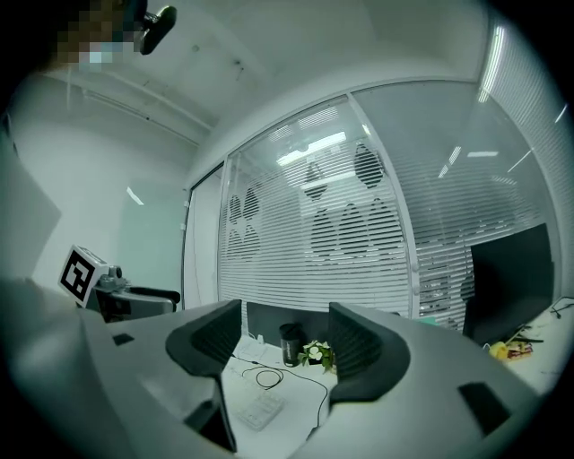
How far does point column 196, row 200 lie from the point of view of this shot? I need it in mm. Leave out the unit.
1780

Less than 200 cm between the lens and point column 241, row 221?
yes

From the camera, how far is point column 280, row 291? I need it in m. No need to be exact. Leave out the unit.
0.73

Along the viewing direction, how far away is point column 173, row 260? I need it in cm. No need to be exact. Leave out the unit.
139

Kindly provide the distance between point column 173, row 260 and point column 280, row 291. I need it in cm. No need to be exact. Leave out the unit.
153

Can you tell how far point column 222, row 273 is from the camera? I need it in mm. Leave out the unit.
1012

